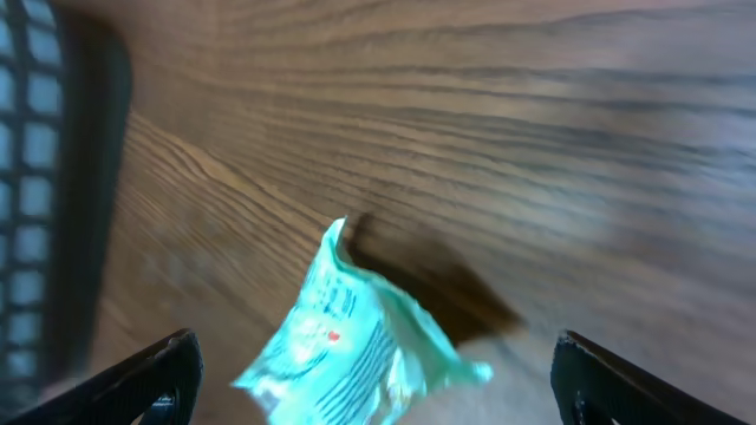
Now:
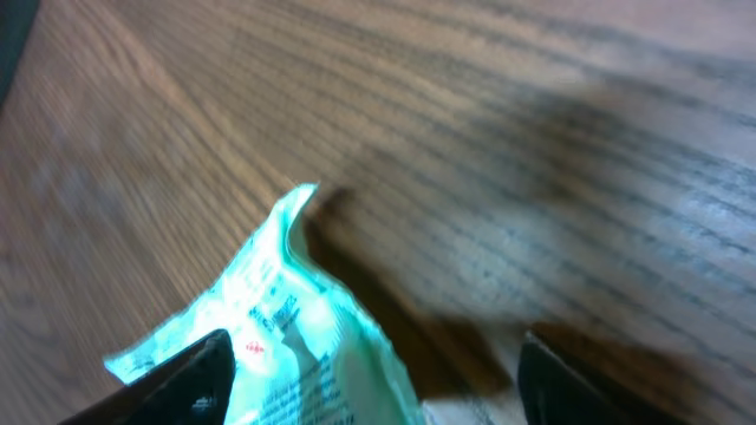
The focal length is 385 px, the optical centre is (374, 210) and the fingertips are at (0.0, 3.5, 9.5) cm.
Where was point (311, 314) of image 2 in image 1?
[363, 298]
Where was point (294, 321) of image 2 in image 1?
[354, 307]
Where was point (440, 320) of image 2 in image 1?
[451, 283]
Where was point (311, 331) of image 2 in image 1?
[365, 310]
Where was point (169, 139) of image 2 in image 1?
[237, 212]
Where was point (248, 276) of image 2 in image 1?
[317, 286]
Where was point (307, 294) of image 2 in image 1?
[358, 285]
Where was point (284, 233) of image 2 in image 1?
[333, 251]
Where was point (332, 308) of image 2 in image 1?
[375, 290]
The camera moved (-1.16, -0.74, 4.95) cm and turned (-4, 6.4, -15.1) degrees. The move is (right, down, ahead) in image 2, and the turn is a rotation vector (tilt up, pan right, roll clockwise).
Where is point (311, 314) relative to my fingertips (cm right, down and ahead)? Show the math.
Same point in image 1: (363, 298)
Lens distortion: small
Corrected for the turn = (363, 298) rotated by (4, -6.4, 15.1) degrees = (301, 260)
Parallax in y = 260 - 314 = -54 px
Pixels from centre = 260 - 210 = 50 px
Depth = (focal length * move down - pixels from centre * move ahead) / parallax = (385 * (-0.74) - 50 * 4.95) / (-54) = (-284.9 - 247.5) / (-54) = -532.4 / (-54) = 9.9 cm
Right of the camera = (x - centre x) * depth / focal length = (311 - 374) * 9.9 / 385 = -1.6 cm
Down from the camera = (y - centre y) * depth / focal length = (314 - 210) * 9.9 / 385 = 2.7 cm
From the fingertips = (right, down, depth) - fingertips = (-1.6, 2.7, 9.9) - (0.0, 3.5, 9.5) = (-1.6, -0.8, 0.4) cm
Is that point where the fingertips would close? maybe
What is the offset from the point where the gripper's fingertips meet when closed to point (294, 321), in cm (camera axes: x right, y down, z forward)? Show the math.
Same point in image 1: (354, 307)
Lens distortion: small
Corrected for the turn = (354, 307) rotated by (4, -6.4, 15.1) degrees = (290, 266)
Parallax in y = 266 - 321 = -55 px
Pixels from centre = 266 - 210 = 56 px
Depth = (focal length * move down - pixels from centre * move ahead) / parallax = (385 * (-0.74) - 56 * 4.95) / (-55) = (-284.9 - 277.2) / (-55) = -562.1 / (-55) = 10.2 cm
Right of the camera = (x - centre x) * depth / focal length = (294 - 374) * 10.2 / 385 = -2.1 cm
Down from the camera = (y - centre y) * depth / focal length = (321 - 210) * 10.2 / 385 = 2.9 cm
From the fingertips = (right, down, depth) - fingertips = (-2.1, 2.9, 10.2) - (0.0, 3.5, 9.5) = (-2.1, -0.6, 0.7) cm
Is that point where the fingertips would close? maybe
